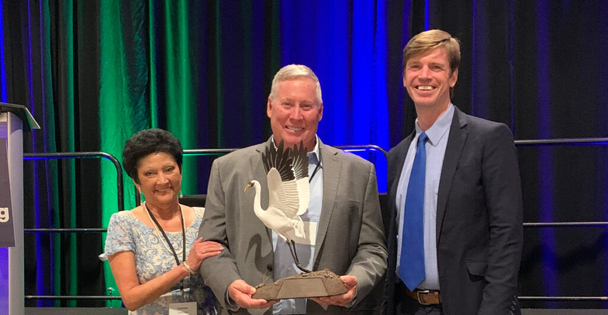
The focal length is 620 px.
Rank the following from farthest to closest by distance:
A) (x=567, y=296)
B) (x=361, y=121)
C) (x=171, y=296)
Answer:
(x=361, y=121), (x=567, y=296), (x=171, y=296)

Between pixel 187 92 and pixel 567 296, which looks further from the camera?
pixel 187 92

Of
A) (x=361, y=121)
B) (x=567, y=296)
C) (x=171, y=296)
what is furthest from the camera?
(x=361, y=121)

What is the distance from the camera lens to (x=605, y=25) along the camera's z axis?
439 cm

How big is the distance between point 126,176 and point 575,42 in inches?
142

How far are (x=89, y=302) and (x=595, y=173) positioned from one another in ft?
13.4

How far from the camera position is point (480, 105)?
14.7 feet

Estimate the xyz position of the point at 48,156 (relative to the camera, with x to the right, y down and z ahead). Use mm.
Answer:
(-1758, -10, 4246)

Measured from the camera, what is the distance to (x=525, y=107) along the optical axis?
4.47 meters

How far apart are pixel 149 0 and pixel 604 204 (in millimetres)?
3807

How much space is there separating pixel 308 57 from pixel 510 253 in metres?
3.34

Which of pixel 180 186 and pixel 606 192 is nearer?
pixel 180 186

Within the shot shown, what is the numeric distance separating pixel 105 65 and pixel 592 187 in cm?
388

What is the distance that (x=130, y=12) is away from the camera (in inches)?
199

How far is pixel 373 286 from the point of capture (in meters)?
1.94

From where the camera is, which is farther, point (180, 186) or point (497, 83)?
point (497, 83)

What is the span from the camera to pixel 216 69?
16.5 feet

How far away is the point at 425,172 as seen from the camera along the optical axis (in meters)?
2.06

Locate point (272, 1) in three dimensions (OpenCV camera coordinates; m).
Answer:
(-0.25, -1.26, 4.98)

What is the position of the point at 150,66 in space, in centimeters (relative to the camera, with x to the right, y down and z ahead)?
(-127, -75, 509)

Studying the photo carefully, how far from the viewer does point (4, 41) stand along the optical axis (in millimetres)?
5227

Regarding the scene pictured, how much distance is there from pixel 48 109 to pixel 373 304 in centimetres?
399

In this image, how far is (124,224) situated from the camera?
225cm
